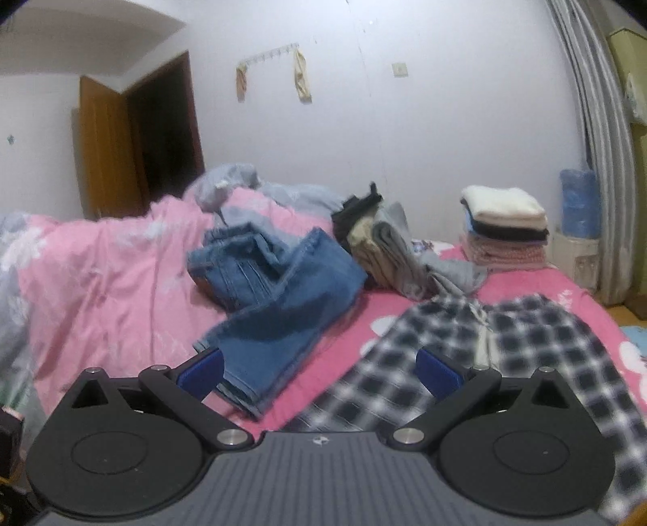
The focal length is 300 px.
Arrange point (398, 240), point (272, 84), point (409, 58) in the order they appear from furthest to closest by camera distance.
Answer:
point (272, 84)
point (409, 58)
point (398, 240)

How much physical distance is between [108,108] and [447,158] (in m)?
2.459

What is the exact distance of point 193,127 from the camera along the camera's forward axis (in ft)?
6.191

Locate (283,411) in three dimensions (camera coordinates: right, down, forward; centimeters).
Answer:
(-5.9, 20.0, 41.7)

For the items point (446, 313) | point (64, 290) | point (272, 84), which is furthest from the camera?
point (272, 84)

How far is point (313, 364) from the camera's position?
0.520 metres

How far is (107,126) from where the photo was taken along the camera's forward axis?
5.310ft

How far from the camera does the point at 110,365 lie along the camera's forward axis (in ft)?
1.135

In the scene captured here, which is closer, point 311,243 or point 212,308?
point 212,308

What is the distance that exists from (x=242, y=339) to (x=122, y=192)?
7.242 ft

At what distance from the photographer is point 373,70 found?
4.765 feet

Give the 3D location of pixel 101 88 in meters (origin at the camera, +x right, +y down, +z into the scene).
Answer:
(-1.660, -1.422, 1.432)

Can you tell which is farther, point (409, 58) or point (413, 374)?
point (409, 58)

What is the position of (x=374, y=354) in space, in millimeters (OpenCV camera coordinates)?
(88, 130, 497)

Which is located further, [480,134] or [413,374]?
[480,134]

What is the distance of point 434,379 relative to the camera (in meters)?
0.112

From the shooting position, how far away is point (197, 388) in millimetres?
102

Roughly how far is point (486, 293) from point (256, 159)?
1701 mm

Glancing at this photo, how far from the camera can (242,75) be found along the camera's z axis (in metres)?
1.658

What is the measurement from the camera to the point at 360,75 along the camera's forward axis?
1.485 metres

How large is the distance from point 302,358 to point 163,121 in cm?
235.4

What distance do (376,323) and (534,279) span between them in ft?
1.470

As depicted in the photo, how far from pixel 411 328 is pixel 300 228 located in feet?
1.175
